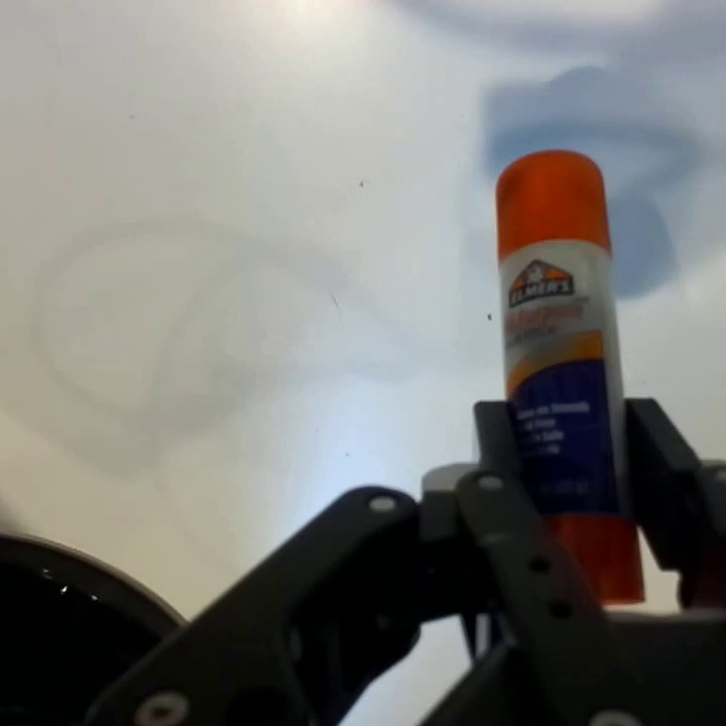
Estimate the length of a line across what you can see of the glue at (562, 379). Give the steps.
Actual span ≈ 2.5 cm
Edges: (506, 385), (620, 374)
Apparent span = √((620 - 506)² + (385 - 374)²) = 115 px
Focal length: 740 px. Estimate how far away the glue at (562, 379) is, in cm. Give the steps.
Distance = focal length · actual span / apparent span = 740 · 2.5 / 115 = 16.1 cm
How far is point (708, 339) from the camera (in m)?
0.272
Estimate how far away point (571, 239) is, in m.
0.173
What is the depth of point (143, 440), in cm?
31.1
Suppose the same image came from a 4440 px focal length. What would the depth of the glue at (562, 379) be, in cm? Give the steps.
Distance = focal length · actual span / apparent span = 4440 · 2.5 / 115 = 96.5 cm
